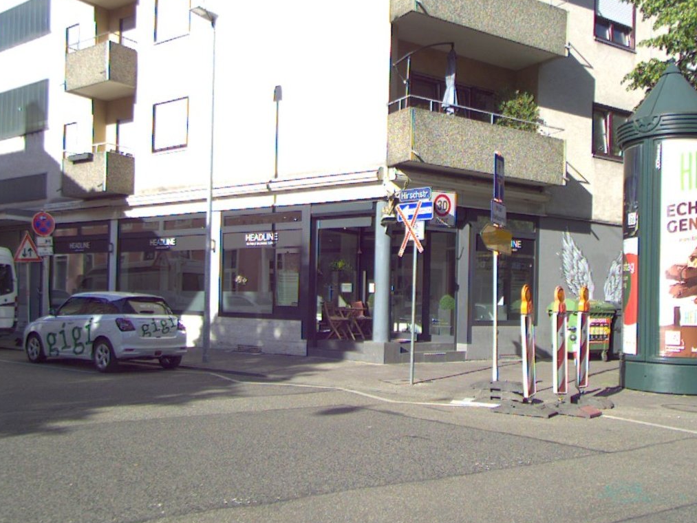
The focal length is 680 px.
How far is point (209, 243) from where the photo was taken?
56.5 ft

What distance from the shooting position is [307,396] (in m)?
10.0

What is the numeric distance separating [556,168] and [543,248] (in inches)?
79.4

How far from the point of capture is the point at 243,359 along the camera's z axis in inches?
562

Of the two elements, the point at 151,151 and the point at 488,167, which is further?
the point at 151,151

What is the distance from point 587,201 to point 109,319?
12.4m

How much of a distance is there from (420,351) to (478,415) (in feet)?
20.0

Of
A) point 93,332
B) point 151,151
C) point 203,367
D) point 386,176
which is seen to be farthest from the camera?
point 151,151

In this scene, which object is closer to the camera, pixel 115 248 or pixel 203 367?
pixel 203 367

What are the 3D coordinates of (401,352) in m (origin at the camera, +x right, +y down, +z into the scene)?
(1.15, 1.91, 14.72)

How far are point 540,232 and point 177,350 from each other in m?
9.30

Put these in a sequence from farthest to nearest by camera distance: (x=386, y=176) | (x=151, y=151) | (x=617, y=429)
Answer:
(x=151, y=151)
(x=386, y=176)
(x=617, y=429)

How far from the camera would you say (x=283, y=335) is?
15822 mm

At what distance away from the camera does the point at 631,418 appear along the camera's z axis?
28.6 ft

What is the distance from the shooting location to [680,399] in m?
10.5

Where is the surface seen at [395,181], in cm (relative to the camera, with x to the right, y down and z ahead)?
(100, -165, 1472)

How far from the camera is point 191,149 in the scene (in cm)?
1793

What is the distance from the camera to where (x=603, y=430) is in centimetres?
791

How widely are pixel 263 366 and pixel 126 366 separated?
2.78 meters

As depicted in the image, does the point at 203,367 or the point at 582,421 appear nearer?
the point at 582,421

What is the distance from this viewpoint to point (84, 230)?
22.8 meters

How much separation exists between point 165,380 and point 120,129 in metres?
11.5

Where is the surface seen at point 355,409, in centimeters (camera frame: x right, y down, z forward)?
(8, 187, 883)
